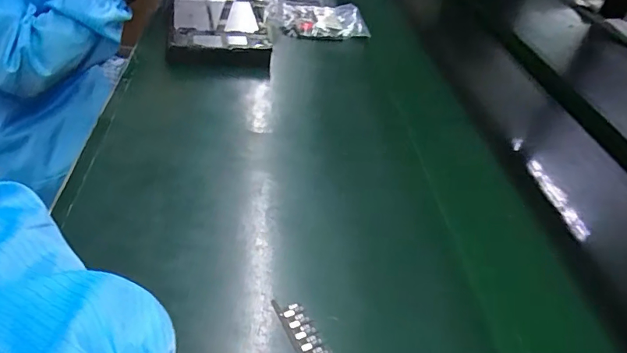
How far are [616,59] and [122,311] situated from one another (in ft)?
4.406

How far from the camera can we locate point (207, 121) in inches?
22.83

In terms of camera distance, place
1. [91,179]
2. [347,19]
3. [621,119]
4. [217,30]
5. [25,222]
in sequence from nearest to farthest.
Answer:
[25,222] < [91,179] < [217,30] < [347,19] < [621,119]

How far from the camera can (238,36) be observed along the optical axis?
0.683 meters

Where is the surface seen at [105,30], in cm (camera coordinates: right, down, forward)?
(-30.0, -21.0, 61.4)

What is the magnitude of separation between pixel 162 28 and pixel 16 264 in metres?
0.497

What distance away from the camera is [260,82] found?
668 mm

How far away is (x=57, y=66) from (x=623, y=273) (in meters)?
1.183

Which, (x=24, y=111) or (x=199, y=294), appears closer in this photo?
(x=199, y=294)

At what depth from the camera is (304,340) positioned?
0.346 meters

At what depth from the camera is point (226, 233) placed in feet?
1.349

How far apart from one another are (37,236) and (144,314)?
0.097 metres

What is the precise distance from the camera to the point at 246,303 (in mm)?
361

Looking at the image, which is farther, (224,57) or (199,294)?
(224,57)

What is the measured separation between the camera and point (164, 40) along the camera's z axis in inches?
25.65

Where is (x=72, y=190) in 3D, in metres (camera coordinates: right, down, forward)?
(-0.236, 0.014, 0.421)

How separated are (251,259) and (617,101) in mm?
1203

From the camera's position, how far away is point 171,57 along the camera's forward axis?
646mm

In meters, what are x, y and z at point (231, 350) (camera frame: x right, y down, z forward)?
(-0.062, 0.129, 0.329)

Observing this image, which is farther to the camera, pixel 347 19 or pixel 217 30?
pixel 347 19

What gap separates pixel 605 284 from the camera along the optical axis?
1048 mm

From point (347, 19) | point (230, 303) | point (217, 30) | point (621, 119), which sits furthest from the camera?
point (621, 119)

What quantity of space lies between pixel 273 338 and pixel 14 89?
50.9 cm
